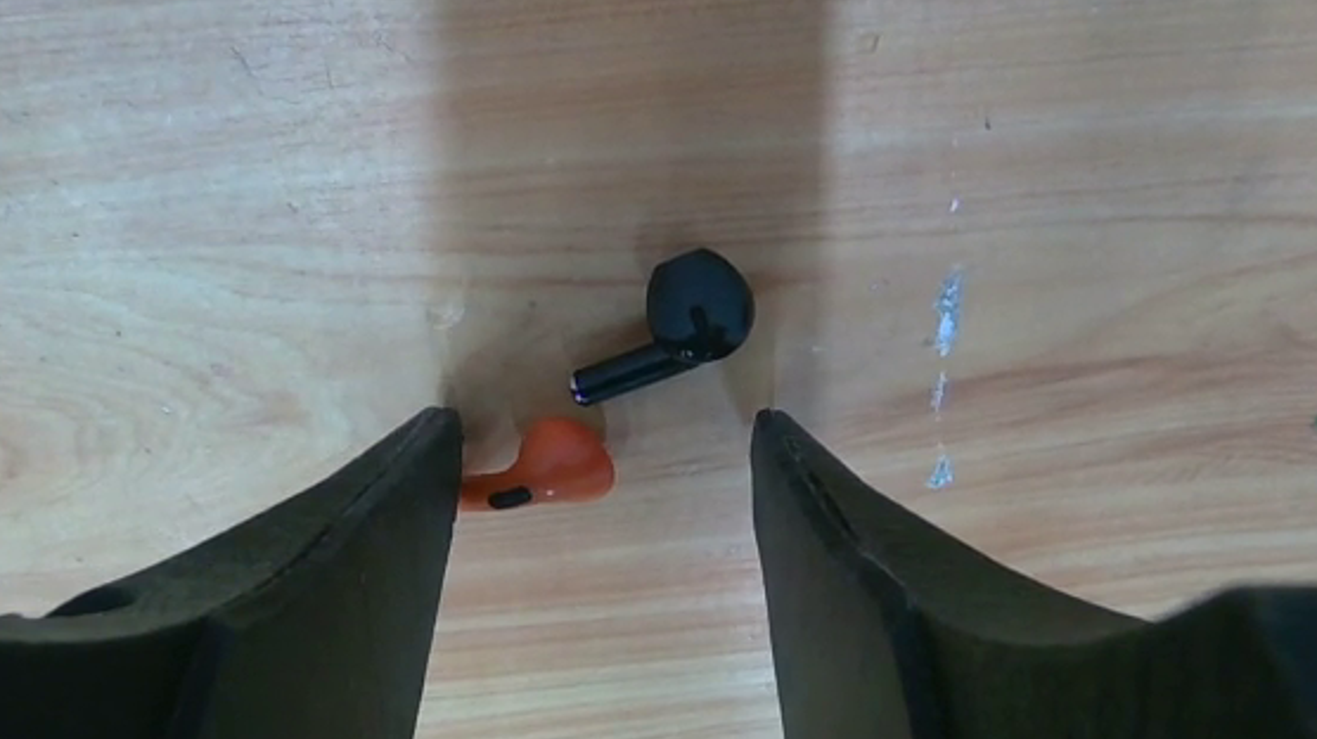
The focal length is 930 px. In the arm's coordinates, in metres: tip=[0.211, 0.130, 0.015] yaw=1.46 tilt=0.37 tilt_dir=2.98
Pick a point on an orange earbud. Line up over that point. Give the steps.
Orange earbud: at (538, 465)
Going straight down, the gripper lands at: (604, 437)
Gap right in the picture ≈ -0.011 m
Gap up in the picture ≈ -0.004 m
Picture right, in the arm's axes = (cos(yaw), sin(yaw)) = (cos(1.46), sin(1.46)) = (0.111, 0.994)
Picture up, in the arm's axes = (-sin(yaw), cos(yaw)) = (-0.994, 0.111)
Move = gap right * picture right + gap up * picture up = -0.011 * (0.111, 0.994) + (-0.004) * (-0.994, 0.111) = (0.003, -0.011) m
New position = tip + move = (0.211, 0.130) + (0.003, -0.011) = (0.214, 0.119) m
Length of the move = sqrt(0.003^2 + (-0.011)^2) = 0.011 m
Lined up before the move (within 0.02 m)? 0.011 < 0.02, so yes
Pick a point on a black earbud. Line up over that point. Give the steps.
Black earbud: at (671, 323)
Going straight down, the gripper lands at: (604, 437)
Gap right in the picture ≈ 0.009 m
Gap up in the picture ≈ 0.023 m
Picture right, in the arm's axes = (cos(yaw), sin(yaw)) = (cos(1.46), sin(1.46)) = (0.111, 0.994)
Picture up, in the arm's axes = (-sin(yaw), cos(yaw)) = (-0.994, 0.111)
Move = gap right * picture right + gap up * picture up = 0.009 * (0.111, 0.994) + 0.023 * (-0.994, 0.111) = (-0.022, 0.011) m
New position = tip + move = (0.211, 0.130) + (-0.022, 0.011) = (0.189, 0.141) m
Length of the move = sqrt((-0.022)^2 + 0.011^2) = 0.025 m
Lined up before the move (within 0.02 m)? 0.025 >= 0.02, so no
